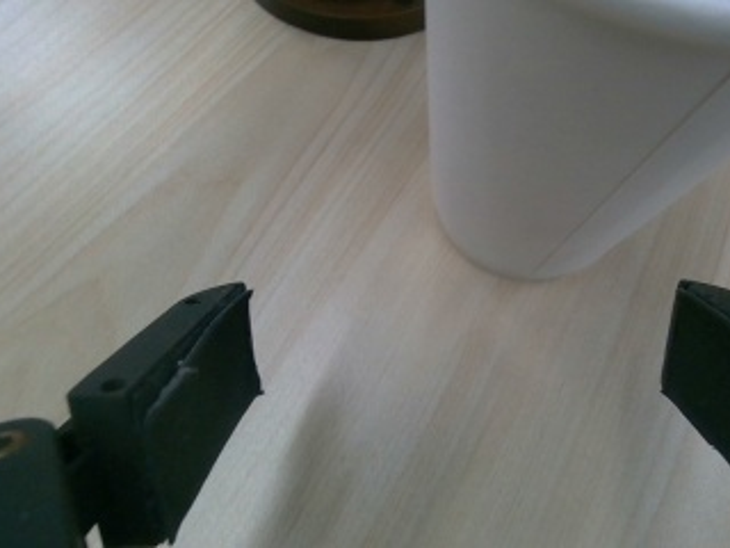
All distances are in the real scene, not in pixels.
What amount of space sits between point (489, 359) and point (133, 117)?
152mm

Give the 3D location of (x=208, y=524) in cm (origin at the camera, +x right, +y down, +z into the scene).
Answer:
(-4.0, 6.5, 13.3)

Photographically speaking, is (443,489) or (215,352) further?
(443,489)

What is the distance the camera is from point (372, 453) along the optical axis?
0.454 feet

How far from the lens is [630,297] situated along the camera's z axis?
0.502ft

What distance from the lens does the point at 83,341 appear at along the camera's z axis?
15.4 cm

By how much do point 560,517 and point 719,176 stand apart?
5.28 inches

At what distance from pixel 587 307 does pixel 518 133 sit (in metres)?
0.084

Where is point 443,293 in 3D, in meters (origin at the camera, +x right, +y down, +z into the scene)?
(0.025, 0.006, 0.157)

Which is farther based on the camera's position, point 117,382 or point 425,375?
point 425,375

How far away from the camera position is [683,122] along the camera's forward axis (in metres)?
0.072

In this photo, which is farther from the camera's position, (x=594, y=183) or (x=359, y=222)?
(x=359, y=222)

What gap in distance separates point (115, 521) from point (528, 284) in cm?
12.7

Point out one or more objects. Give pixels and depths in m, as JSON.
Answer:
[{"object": "cup", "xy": [612, 126], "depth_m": 0.078}]

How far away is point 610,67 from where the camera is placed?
2.62 inches

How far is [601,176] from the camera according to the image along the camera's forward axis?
0.092m

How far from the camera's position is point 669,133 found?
75 millimetres

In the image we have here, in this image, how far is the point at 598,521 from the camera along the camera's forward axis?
0.129 metres
